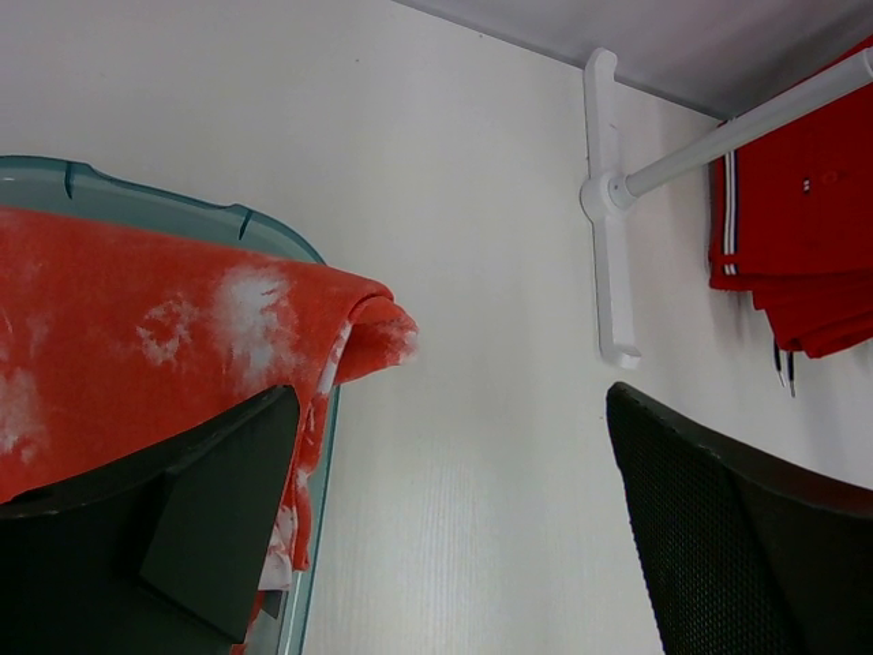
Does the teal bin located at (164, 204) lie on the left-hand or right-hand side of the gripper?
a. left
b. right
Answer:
a
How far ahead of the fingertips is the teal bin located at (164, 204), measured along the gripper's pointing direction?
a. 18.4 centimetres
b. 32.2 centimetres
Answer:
a
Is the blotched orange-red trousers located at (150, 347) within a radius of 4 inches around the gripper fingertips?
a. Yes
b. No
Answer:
b
